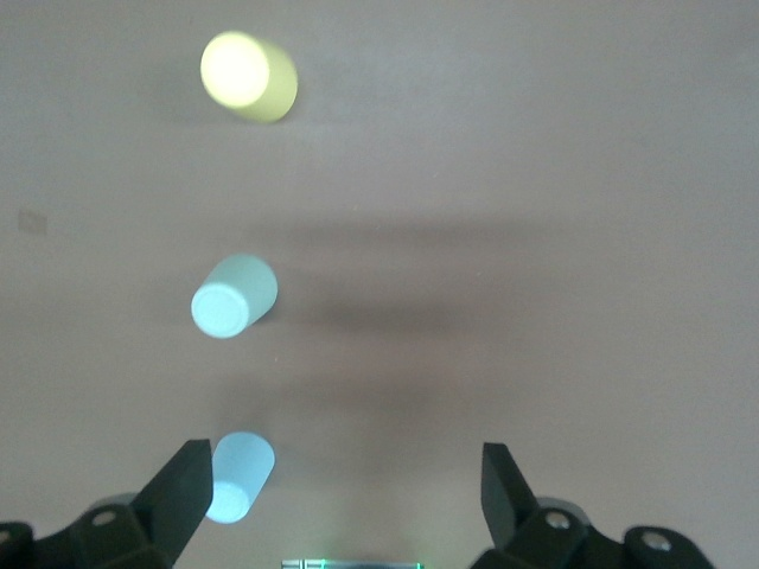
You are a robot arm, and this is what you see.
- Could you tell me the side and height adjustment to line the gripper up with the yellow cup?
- I'd say 96 mm to the left and 207 mm up.
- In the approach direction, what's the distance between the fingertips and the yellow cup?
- 238 mm.
